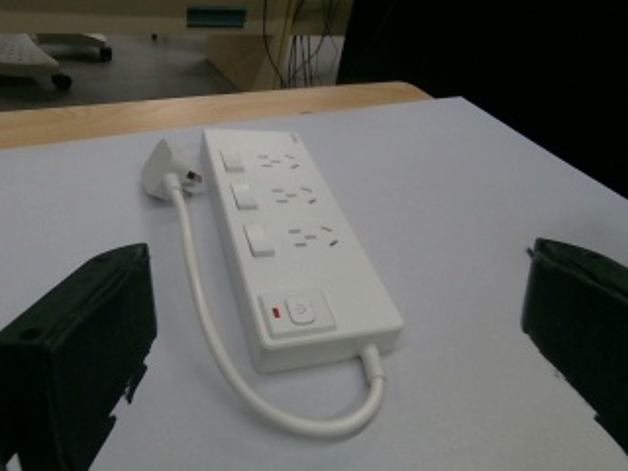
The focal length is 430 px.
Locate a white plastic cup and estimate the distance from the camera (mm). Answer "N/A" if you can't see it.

N/A

Which one is more in the foreground, point [230, 61] or point [55, 415]?

Looks like point [55, 415].

At which pixel can you see the strip, and how far away, in mm? Answer "N/A" if you can't see it.

[289, 244], 272 mm

